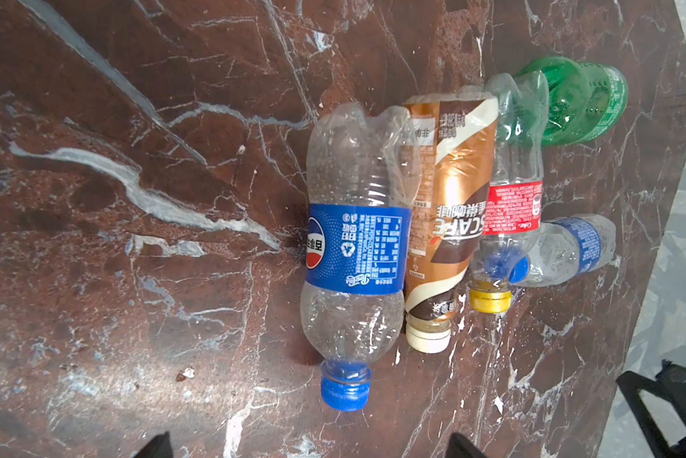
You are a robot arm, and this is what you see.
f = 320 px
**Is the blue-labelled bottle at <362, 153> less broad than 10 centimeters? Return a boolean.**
true

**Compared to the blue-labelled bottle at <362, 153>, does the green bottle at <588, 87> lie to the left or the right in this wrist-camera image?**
right

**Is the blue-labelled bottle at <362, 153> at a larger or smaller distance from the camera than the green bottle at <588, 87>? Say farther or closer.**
closer

